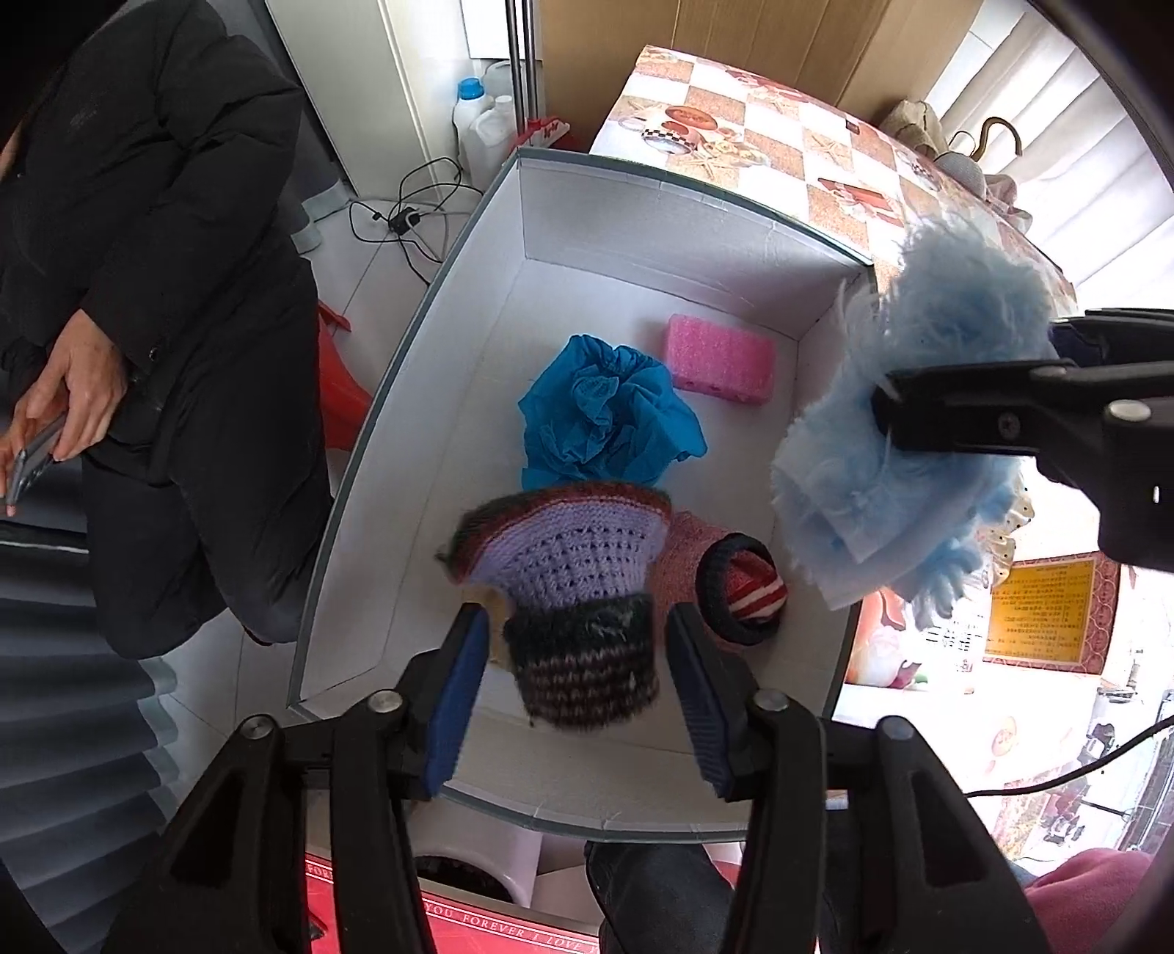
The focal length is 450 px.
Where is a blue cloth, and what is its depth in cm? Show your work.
Pixel: (605, 412)
Edge pixels: (523, 414), (688, 407)
Apparent size = √((688 − 523)² + (414 − 407)²) = 165 px
Actual size ≈ 8.3 cm
Distance from the camera = focal length × actual size / apparent size = 450 × 8.3 / 165 = 22.6 cm
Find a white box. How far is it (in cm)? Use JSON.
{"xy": [577, 243], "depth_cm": 25.1}
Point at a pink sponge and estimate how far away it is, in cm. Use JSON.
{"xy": [711, 359], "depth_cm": 24.8}
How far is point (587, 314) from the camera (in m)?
0.269
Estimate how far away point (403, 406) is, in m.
0.174
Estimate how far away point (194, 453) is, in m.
0.295
